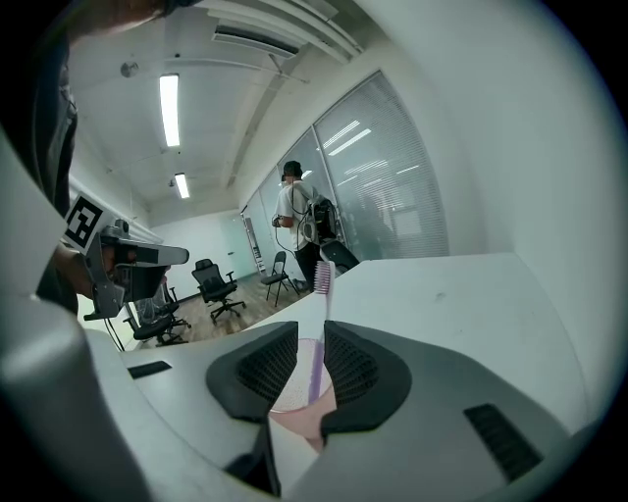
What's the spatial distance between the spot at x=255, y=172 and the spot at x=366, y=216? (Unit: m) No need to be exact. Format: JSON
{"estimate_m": 2.97}
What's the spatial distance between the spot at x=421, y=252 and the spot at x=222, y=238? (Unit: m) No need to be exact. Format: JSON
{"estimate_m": 5.26}
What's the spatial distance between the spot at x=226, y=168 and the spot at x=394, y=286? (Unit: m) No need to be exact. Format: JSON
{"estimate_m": 4.82}
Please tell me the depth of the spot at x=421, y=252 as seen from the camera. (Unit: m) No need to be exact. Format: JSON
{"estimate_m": 1.21}
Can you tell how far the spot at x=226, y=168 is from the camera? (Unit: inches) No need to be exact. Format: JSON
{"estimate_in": 141}
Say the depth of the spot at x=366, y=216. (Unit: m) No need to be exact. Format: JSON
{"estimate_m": 1.56}
